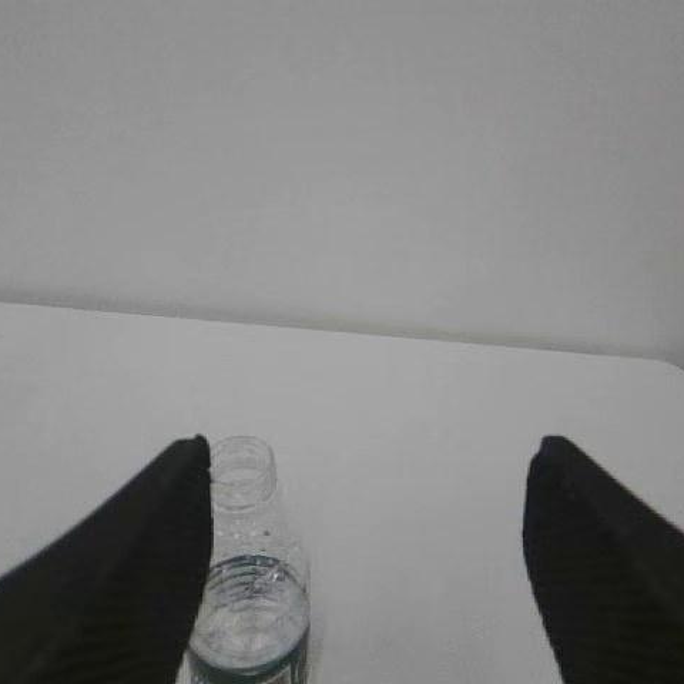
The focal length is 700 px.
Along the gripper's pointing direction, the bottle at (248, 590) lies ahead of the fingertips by 5.0 in.
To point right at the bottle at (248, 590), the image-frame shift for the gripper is down.
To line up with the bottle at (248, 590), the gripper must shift left.
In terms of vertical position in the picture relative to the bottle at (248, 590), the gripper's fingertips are further up.
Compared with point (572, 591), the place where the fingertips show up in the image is higher.
